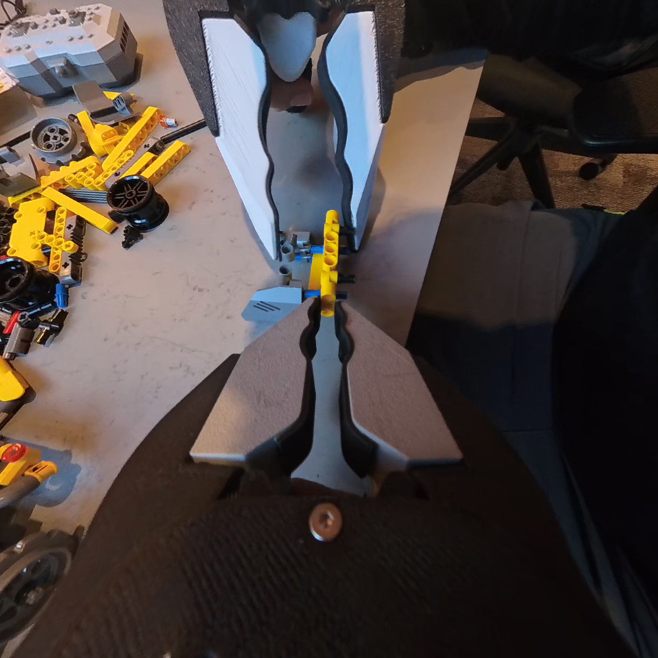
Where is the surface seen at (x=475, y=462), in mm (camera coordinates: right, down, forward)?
(34, 31, 63)

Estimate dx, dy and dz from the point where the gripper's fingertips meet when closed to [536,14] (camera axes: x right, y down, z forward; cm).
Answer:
(15.4, -21.8, 5.2)

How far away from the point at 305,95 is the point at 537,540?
229mm

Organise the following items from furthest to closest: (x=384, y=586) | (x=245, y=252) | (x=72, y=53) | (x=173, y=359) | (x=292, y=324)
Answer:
(x=72, y=53) → (x=245, y=252) → (x=173, y=359) → (x=292, y=324) → (x=384, y=586)

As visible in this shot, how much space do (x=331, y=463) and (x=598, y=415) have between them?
7.54 inches

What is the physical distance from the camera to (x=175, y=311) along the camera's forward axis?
0.577 feet

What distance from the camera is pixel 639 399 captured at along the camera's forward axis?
0.165 metres

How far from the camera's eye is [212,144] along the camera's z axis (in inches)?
8.75

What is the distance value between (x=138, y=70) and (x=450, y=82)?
11.22 inches

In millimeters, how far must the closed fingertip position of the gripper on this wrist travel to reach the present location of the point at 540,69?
747

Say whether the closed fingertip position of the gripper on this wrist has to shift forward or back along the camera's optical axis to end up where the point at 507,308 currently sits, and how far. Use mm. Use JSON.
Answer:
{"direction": "forward", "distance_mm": 112}

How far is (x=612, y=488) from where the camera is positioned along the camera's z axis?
183 mm

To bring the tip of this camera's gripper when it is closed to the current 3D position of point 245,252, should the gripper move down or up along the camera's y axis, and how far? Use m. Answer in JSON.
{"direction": "up", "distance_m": 0.037}

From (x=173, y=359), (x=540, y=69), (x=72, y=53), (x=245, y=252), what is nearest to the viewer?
(x=173, y=359)

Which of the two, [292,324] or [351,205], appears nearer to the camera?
[292,324]

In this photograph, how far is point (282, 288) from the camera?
15.0 cm

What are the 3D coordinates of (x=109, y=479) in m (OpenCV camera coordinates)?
(-0.116, 0.080, 0.146)

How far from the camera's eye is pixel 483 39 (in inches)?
8.78

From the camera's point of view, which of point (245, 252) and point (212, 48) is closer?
point (212, 48)

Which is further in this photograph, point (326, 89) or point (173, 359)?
point (173, 359)

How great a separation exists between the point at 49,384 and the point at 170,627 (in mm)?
194

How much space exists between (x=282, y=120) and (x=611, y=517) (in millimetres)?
379

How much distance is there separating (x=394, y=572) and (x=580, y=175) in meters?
1.420

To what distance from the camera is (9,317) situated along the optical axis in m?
0.178

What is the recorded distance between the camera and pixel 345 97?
0.130m

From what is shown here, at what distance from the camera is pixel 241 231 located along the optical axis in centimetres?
19.3

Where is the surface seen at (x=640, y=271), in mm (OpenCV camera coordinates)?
(209, -39, 185)
